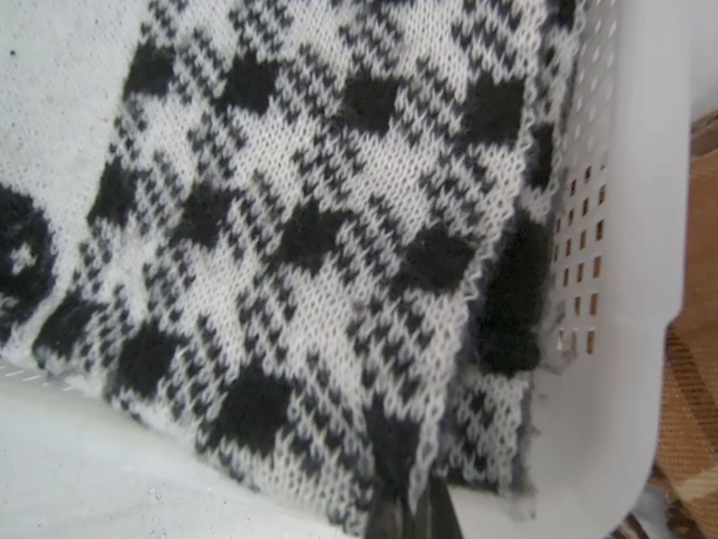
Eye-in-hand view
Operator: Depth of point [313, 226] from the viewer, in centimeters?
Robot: 15.5 centimeters.
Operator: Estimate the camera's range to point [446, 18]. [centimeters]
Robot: 16.1 centimeters.
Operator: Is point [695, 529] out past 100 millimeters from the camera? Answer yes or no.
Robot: Yes.
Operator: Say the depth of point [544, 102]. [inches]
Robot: 5.9 inches.
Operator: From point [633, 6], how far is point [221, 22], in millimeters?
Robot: 147 millimeters.
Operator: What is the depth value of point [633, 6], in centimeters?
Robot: 11.5 centimeters.
